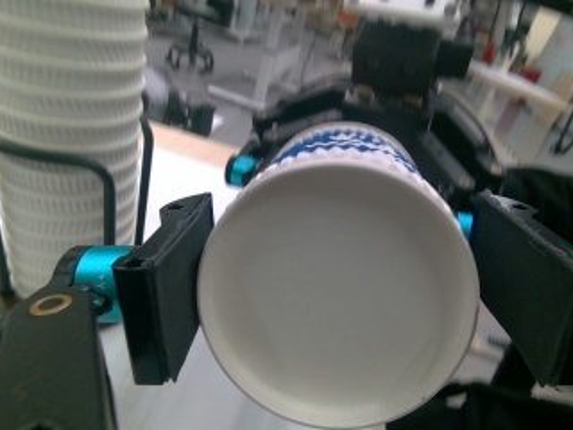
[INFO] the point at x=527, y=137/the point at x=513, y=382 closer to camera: The point at x=513, y=382
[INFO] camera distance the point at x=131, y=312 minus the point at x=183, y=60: -3072 millimetres
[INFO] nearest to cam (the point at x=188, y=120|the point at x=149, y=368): The point at x=149, y=368
